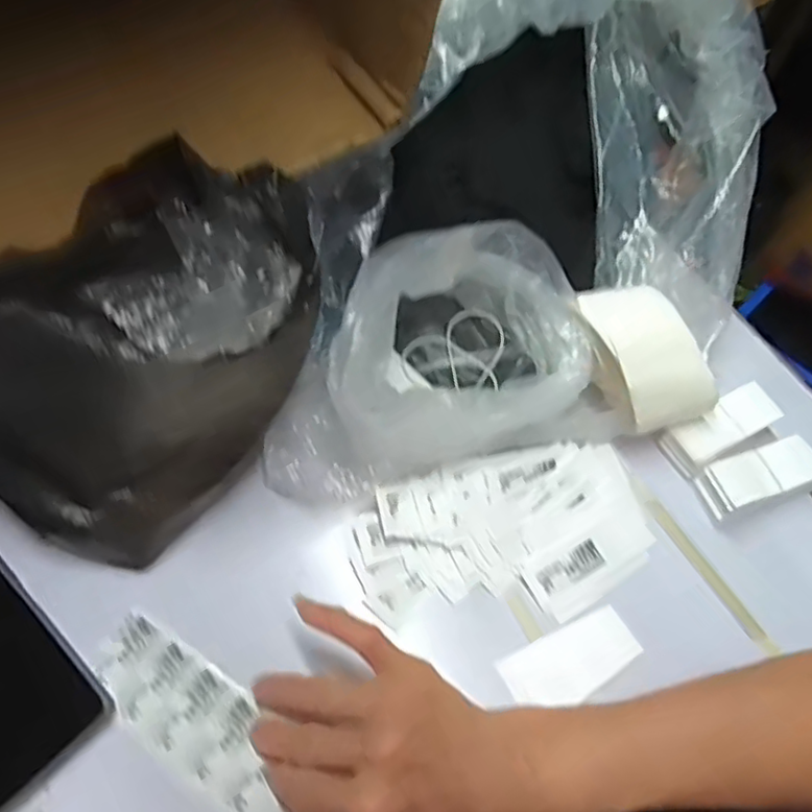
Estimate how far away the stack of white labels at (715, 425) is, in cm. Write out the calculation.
Opposite edges: (670, 461), (767, 394)
Actual size ≈ 8.0 cm
Apparent size = √((767 − 670)² + (461 − 394)²) = 118 px
Focal length ≈ 660 px
Depth = focal length × actual size / apparent size = 660 × 8.0 / 118 = 44.7 cm
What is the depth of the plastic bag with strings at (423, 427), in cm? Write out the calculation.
Opposite edges: (266, 434), (592, 356)
Actual size ≈ 20.8 cm
Apparent size = √((592 − 266)² + (434 − 356)²) = 335 px
Depth = focal length × actual size / apparent size = 660 × 20.8 / 335 = 41.0 cm
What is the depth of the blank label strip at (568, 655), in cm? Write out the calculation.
Opposite edges: (512, 696), (630, 630)
Actual size ≈ 8.0 cm
Apparent size = √((630 − 512)² + (696 − 630)²) = 135 px
Depth = focal length × actual size / apparent size = 660 × 8.0 / 135 = 39.1 cm
